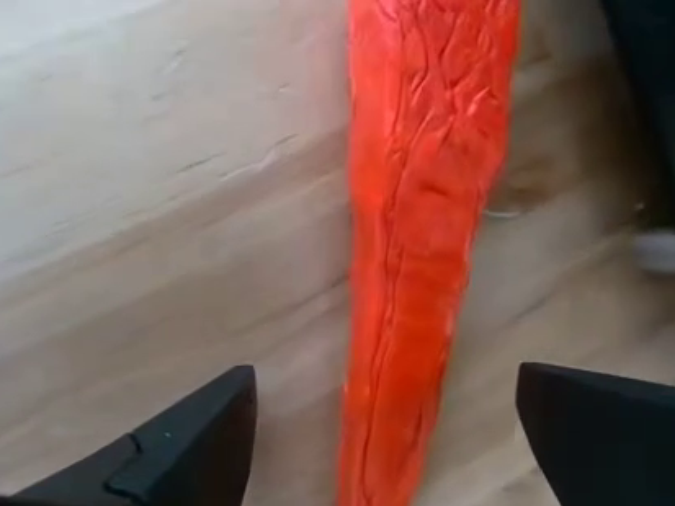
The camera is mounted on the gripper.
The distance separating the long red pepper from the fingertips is 68 mm.
